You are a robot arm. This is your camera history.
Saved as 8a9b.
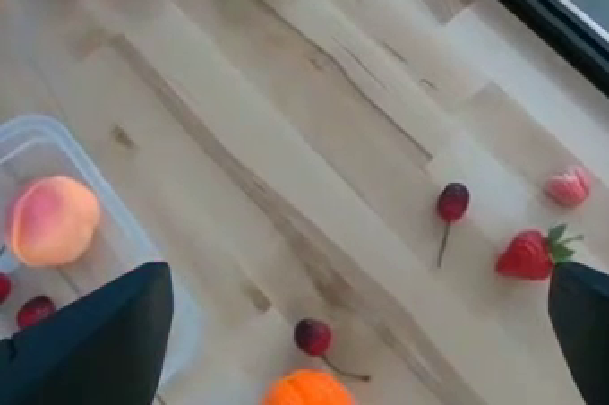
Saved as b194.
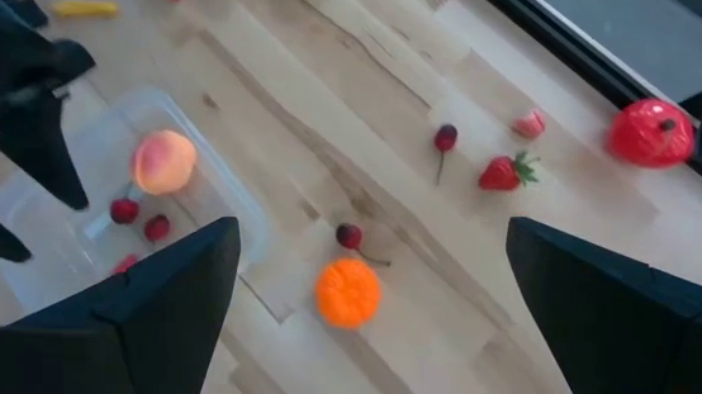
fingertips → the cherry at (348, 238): 23.7 cm
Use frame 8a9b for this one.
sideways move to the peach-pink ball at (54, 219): 16.4 cm left
